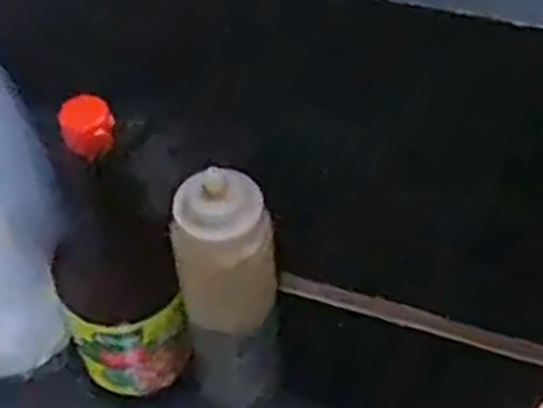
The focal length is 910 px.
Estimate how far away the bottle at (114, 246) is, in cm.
62.4
